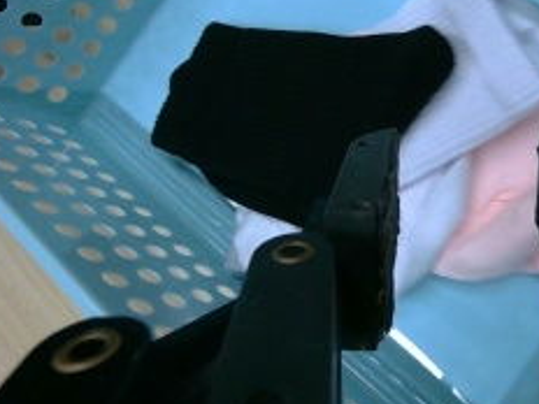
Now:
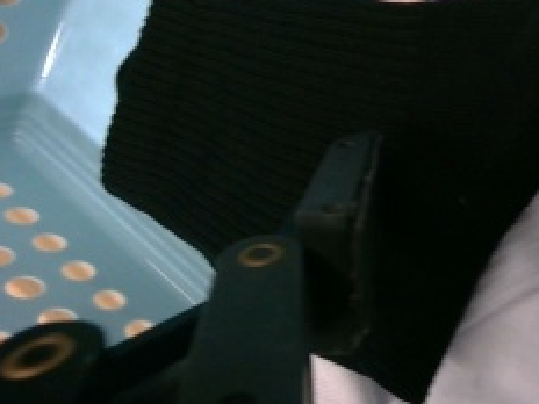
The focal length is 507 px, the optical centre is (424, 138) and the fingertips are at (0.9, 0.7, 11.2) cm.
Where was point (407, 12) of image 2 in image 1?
[347, 40]
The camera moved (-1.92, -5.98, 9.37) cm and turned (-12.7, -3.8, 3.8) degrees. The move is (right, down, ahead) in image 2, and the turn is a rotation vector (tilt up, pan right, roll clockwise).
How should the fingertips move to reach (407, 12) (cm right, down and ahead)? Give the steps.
Match in image 1: (347, 40)
Lens distortion: small
With the camera's turn undone = (347, 40) rotated by (12.7, 3.8, -3.8) degrees = (366, -78)
Shift in y = -78 - 12 = -90 px
Pixels from centre = -78 - 138 = -216 px
Depth = (focal length · move down - pixels from centre · move ahead) / shift = (507 · (-5.98) - (-216) · 9.37) / (-90) = (-3031.86 - (-2023.92)) / (-90) = -1007.94 / (-90) = 11.2 cm
Right of the camera = (x - centre x) · depth / focal length = (407 - 424) · 11.2 / 507 = -0.4 cm
Down from the camera = (y - centre y) · depth / focal length = (12 - 138) · 11.2 / 507 = -2.8 cm
From the fingertips = (right, down, depth) - fingertips = (-0.4, -2.8, 11.2) - (0.9, 0.7, 11.2) = (-1.3, -3.5, 0.0) cm
Between the fingers? no
